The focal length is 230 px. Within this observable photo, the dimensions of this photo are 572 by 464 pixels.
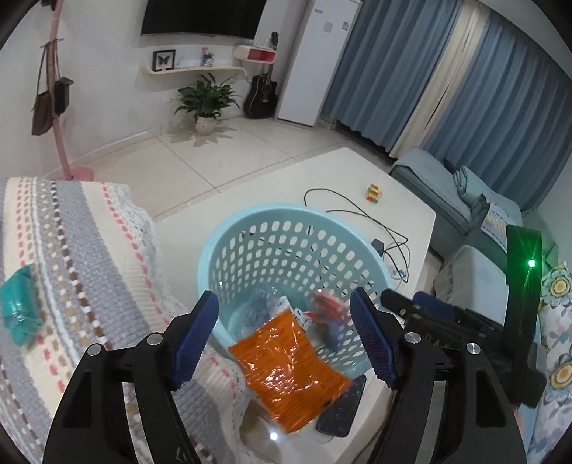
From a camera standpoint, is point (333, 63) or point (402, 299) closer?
point (402, 299)

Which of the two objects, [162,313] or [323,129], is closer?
[162,313]

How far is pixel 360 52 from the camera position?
181.2 cm

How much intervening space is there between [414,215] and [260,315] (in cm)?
89.6

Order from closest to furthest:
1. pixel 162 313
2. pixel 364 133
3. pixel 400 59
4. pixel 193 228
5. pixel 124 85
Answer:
1. pixel 162 313
2. pixel 193 228
3. pixel 124 85
4. pixel 400 59
5. pixel 364 133

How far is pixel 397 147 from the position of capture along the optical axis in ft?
7.053

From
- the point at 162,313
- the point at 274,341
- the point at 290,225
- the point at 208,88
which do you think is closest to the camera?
the point at 162,313

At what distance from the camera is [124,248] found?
0.520ft

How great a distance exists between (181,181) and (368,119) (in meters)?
2.074

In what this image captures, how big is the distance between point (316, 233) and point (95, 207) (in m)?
0.323

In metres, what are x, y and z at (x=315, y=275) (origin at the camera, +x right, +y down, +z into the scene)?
(0.057, 0.083, 0.429)

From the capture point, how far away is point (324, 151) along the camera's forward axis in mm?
2078

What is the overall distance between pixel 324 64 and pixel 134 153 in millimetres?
1971

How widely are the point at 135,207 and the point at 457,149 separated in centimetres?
257.4

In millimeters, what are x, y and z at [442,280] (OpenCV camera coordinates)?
(970, 298, 1136)

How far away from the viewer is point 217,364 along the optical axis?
148 mm

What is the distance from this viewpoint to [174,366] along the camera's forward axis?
0.059 metres

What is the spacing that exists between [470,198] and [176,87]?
7.918 feet

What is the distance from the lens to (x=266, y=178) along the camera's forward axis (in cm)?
83.5

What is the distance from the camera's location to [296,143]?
203.6cm

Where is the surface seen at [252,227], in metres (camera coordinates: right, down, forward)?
(-0.051, -0.007, 0.339)

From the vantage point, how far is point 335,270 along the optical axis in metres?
0.395

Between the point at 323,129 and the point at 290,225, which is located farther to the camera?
the point at 323,129
